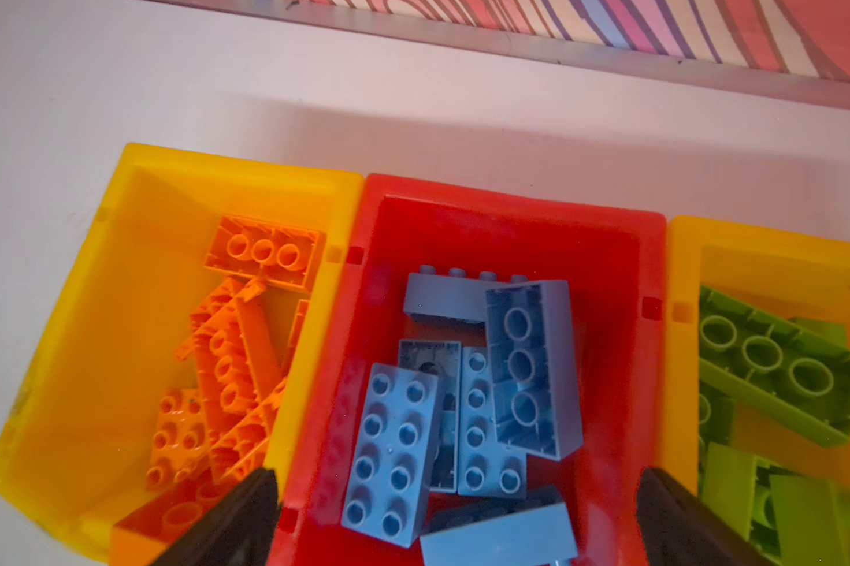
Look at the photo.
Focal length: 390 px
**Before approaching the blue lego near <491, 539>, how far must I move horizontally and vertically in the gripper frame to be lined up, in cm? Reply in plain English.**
The sideways and vertical offset from the gripper's axis to the blue lego near <491, 539> is 1.3 centimeters right and 7.3 centimeters down.

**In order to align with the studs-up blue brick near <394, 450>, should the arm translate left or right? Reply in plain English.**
Horizontally, the studs-up blue brick near <394, 450> is offset from the gripper to the left.

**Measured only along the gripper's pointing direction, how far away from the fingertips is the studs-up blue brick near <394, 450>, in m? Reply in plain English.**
In the pointing direction, the distance still to close between the jaws and the studs-up blue brick near <394, 450> is 0.053 meters.

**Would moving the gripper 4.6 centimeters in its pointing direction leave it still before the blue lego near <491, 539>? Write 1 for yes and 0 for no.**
0

